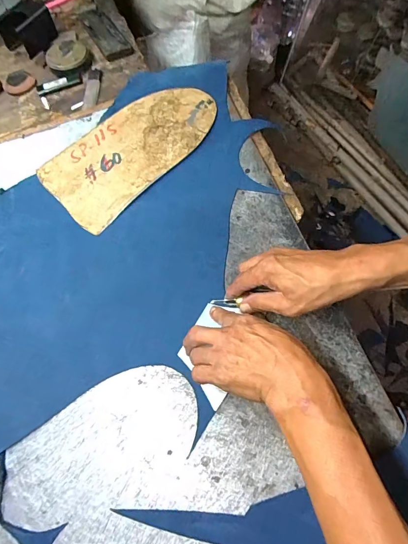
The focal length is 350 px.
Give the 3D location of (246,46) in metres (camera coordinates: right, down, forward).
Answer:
(0.159, -0.846, 1.280)

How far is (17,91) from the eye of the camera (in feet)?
2.049

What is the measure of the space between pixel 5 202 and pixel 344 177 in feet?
4.909

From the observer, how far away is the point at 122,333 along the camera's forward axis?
429 millimetres

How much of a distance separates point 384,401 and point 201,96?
0.497 metres

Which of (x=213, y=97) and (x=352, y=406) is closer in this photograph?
(x=352, y=406)

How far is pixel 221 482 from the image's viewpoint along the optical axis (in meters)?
0.369

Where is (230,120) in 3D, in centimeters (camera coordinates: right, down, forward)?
(4.2, -23.6, 53.4)

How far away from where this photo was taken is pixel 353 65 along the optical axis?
1.584m

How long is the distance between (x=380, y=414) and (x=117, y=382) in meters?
0.299

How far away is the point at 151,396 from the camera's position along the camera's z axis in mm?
405

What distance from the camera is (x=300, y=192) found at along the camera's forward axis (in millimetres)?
1622

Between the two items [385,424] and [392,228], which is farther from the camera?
[392,228]

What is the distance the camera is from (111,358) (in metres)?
0.420

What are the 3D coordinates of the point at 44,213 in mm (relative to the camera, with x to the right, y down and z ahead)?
(-229, -85, 499)

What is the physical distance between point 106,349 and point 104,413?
72mm

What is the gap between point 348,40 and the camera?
5.124 feet

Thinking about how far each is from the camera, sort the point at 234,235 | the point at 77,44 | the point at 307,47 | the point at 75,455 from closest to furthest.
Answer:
1. the point at 75,455
2. the point at 234,235
3. the point at 77,44
4. the point at 307,47

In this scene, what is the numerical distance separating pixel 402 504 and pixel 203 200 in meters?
0.409

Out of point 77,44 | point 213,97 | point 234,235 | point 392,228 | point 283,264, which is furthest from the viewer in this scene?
point 392,228

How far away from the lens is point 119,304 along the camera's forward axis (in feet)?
1.447

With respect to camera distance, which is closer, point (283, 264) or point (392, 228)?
point (283, 264)

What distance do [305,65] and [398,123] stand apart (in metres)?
0.548
